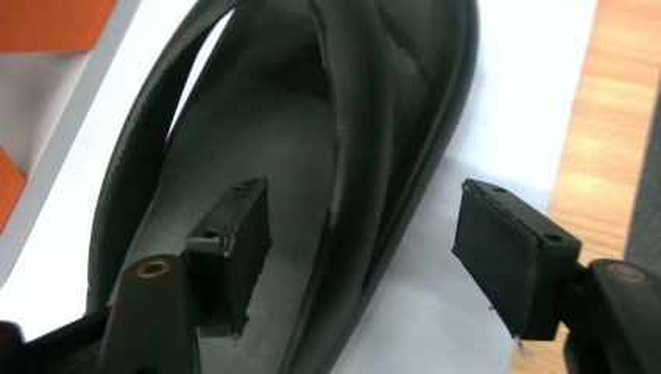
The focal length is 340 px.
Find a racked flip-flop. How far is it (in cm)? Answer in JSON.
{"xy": [321, 111], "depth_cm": 14.6}
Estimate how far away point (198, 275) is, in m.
0.069
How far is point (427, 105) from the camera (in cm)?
13.7
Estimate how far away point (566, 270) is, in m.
0.068
